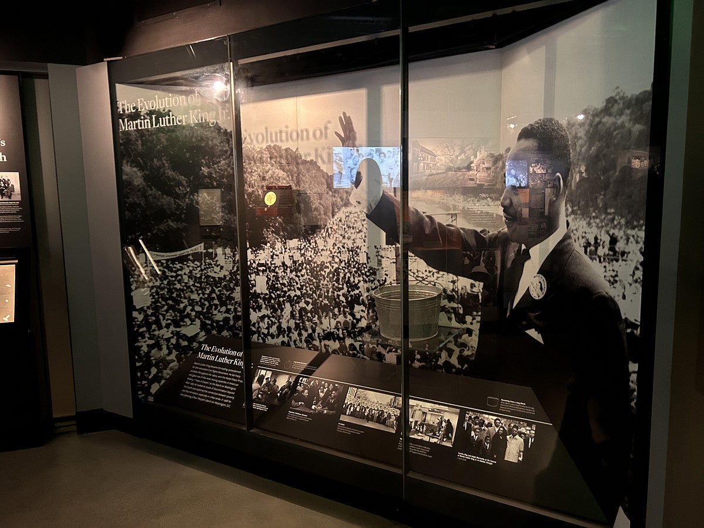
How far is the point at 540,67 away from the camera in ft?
7.02

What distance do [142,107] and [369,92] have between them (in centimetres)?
154

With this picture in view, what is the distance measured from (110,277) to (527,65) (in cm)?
291

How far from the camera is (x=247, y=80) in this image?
288 cm

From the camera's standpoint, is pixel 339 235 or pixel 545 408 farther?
pixel 339 235

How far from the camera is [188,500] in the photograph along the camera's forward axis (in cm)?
281

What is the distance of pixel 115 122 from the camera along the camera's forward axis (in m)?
3.34

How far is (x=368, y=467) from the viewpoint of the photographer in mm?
2672

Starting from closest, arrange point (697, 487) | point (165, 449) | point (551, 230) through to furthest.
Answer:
1. point (697, 487)
2. point (551, 230)
3. point (165, 449)

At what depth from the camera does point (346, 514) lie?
2.67 metres

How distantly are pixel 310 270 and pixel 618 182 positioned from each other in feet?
5.40

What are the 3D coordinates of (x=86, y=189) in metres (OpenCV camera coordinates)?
(-1.83, -0.52, 3.52)

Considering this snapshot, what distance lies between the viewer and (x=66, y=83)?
3.40m

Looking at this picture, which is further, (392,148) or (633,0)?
(392,148)

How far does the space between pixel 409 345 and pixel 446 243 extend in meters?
0.53

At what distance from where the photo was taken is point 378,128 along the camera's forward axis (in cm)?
262

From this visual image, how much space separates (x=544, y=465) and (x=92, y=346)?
306 cm

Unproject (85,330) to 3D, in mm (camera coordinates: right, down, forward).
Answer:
(-1887, 472, 3629)

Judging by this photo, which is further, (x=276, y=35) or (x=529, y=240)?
(x=276, y=35)

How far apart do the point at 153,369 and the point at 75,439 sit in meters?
0.79

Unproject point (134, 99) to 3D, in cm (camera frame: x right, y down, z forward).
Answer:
(-139, -105, 326)

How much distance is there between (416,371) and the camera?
2.62m

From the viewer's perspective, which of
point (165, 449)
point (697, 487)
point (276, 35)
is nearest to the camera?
point (697, 487)
